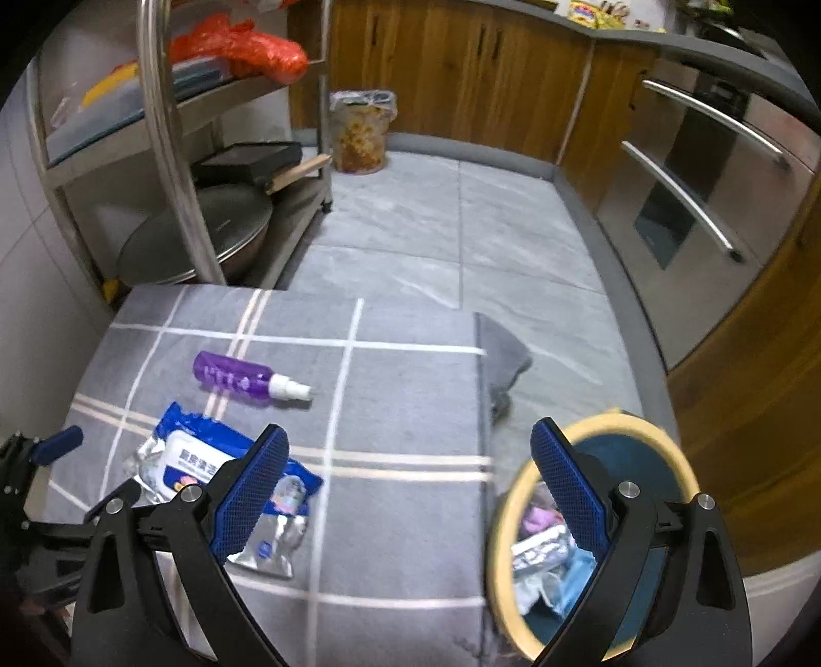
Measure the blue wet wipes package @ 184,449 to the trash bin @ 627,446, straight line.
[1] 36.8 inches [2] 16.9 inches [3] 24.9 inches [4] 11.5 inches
[2] 16.9 inches
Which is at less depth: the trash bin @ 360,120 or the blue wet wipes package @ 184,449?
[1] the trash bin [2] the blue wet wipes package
[2] the blue wet wipes package
